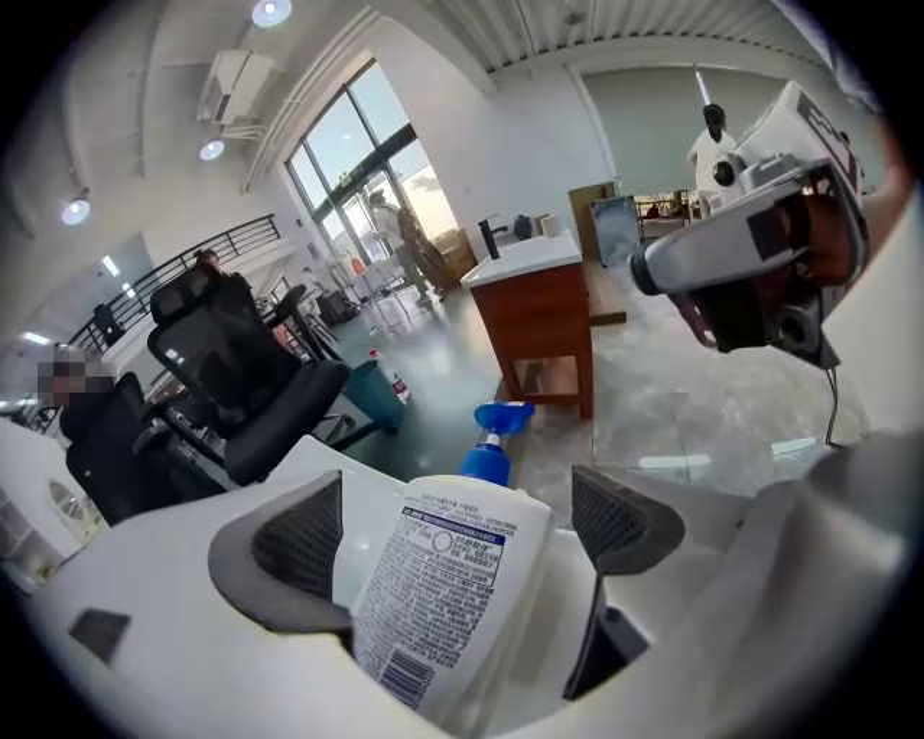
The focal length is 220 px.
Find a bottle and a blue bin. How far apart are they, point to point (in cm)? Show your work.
Bottle: at (393, 375), depth: about 117.6 cm
Blue bin: at (367, 388), depth: about 93.6 cm
Offset across the image: about 6.9 cm
Depth offset = 117.6 - 93.6 = 24.0 cm
Straight-line distance = sqrt(offset across the image^2 + depth offset^2) = sqrt(6.9^2 + 24.0^2) = 25.0 cm
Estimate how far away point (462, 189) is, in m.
2.970
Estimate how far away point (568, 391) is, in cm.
104.7
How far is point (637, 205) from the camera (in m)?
2.038
